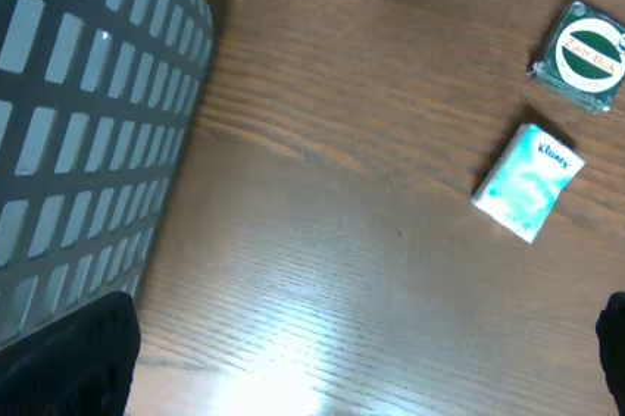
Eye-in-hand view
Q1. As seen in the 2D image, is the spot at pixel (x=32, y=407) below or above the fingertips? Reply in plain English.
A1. In the 2D image, the spot at pixel (x=32, y=407) is below the fingertips.

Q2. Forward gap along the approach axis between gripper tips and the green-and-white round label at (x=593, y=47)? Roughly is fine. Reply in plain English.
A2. 0.29 metres along the approach axis.

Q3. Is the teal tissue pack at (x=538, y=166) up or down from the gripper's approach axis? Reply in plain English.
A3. It's down.

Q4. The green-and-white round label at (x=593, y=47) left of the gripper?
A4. No.

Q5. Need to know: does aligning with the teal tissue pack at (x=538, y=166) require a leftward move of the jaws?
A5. No.

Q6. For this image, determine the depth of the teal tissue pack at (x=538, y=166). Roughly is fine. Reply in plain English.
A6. 0.35 metres.

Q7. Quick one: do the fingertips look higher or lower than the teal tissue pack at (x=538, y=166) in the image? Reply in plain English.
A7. The fingertips are lower in the image.

